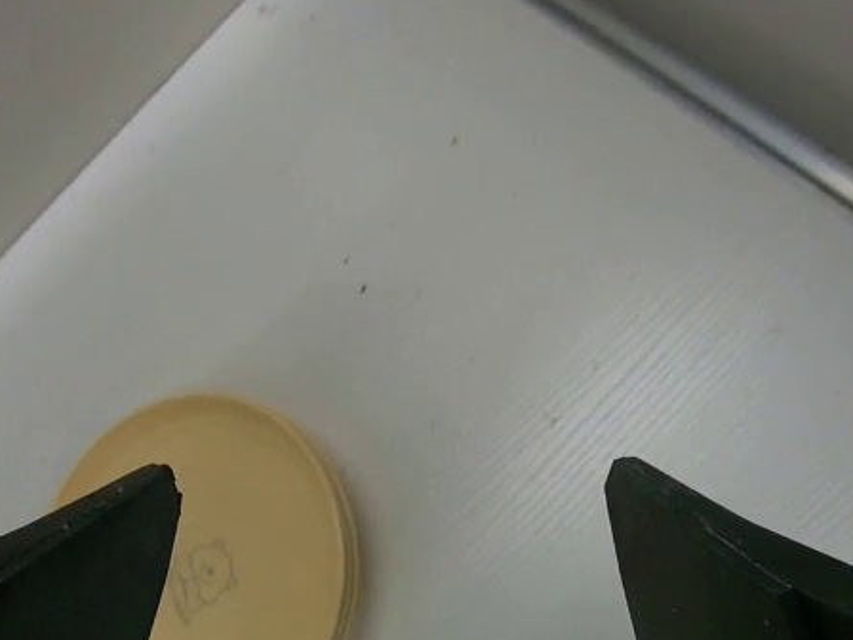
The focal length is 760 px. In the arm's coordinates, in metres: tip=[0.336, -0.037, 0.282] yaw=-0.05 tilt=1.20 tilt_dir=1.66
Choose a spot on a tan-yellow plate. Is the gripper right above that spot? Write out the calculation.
Tan-yellow plate: pixel (254, 614)
Spot straight below the gripper: (579, 561)
Gap right in the image ≈ -0.176 m
Gap up in the image ≈ -0.024 m
Image right, in the arm's axes = (cos(yaw), sin(yaw)) = (cos(-0.05), sin(-0.05)) = (0.999, -0.050)
Image up, in the arm's axes = (-sin(yaw), cos(yaw)) = (0.050, 0.999)
Move = gap right * image right + gap up * image up = -0.176 * (0.999, -0.050) + (-0.024) * (0.050, 0.999) = (-0.177, -0.015) m
Goal = tip + move = (0.336, -0.037) + (-0.177, -0.015) = (0.159, -0.052) m
Length of the move = sqrt((-0.177)^2 + (-0.015)^2) = 0.178 m
Lined up (within 0.02 m)? 0.178 >= 0.02, so no
